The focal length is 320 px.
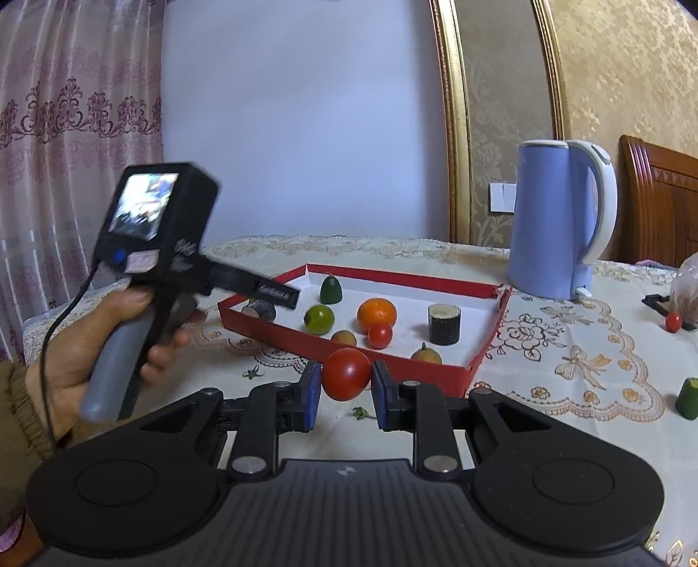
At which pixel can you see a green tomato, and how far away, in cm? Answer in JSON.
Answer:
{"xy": [319, 319], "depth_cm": 34.5}

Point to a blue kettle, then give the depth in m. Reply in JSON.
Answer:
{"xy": [560, 217], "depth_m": 0.376}

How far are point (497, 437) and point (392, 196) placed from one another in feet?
3.598

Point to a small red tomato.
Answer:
(673, 322)

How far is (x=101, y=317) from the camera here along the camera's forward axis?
16.7 cm

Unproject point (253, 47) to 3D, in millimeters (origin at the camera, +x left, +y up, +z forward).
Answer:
(373, 988, 1008)

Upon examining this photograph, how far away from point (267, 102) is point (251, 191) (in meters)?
0.367

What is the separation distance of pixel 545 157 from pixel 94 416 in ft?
1.842

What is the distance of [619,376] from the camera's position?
22.7 cm

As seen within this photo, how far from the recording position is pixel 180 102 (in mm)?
1167

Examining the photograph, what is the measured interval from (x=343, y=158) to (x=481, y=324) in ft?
2.975

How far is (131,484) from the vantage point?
0.043 metres

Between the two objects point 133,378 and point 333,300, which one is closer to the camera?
point 133,378

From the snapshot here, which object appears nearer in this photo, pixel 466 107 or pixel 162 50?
pixel 466 107

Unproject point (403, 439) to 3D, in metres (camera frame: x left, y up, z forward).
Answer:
(-0.042, -0.106, 0.216)

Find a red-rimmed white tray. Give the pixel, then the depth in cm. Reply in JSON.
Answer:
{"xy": [405, 279], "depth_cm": 44.7}

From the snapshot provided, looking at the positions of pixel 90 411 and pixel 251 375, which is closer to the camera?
pixel 90 411

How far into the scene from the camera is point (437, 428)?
0.069m

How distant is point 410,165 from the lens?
1033mm

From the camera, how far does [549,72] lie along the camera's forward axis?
2.261 ft

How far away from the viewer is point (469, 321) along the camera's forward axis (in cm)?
36.8
